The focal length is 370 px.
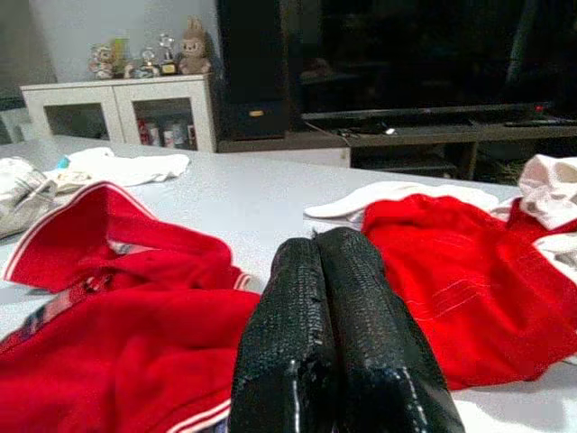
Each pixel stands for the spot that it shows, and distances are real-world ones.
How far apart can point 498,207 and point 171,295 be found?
38.7cm

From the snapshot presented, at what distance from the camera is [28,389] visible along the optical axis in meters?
0.24

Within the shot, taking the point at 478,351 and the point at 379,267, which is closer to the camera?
the point at 379,267

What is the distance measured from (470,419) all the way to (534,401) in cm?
4.9

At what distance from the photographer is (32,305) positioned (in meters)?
0.38

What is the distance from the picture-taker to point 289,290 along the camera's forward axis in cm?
6.8

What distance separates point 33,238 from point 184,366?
27.3cm

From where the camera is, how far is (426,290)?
0.975ft

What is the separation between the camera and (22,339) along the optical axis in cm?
25.8

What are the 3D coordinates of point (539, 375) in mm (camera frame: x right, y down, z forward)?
(177, 114, 256)

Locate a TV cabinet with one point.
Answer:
[415,134]

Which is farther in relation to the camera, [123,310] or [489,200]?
[489,200]

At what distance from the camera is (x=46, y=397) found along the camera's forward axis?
0.782 feet

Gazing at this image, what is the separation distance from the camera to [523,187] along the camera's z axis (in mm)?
379

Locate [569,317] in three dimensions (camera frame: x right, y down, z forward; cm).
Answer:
(18.2, 6.6, 23.5)

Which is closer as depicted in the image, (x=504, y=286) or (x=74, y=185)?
(x=504, y=286)

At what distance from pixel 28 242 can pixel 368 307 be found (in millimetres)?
464

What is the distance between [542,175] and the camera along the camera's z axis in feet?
1.11
